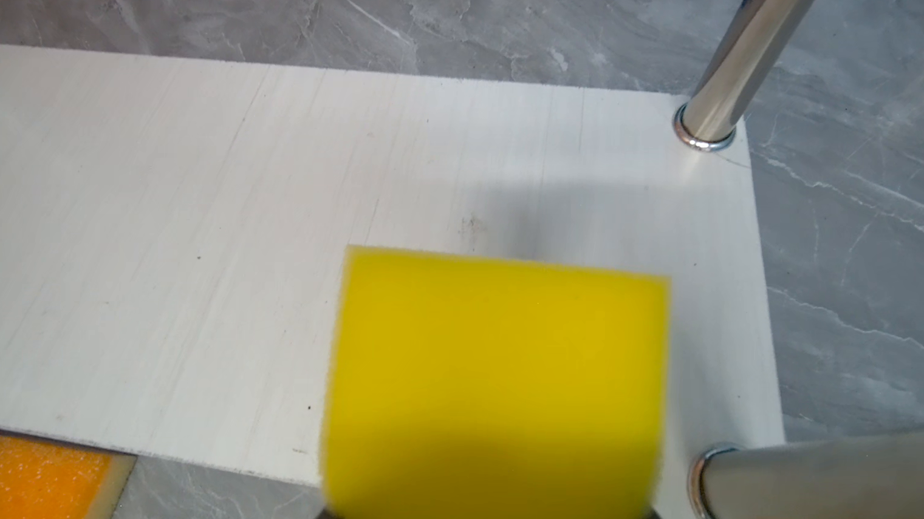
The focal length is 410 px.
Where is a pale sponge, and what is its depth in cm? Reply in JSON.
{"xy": [493, 424], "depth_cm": 8.2}
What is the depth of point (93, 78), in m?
0.246
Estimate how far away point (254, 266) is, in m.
0.191
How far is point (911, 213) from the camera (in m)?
0.258
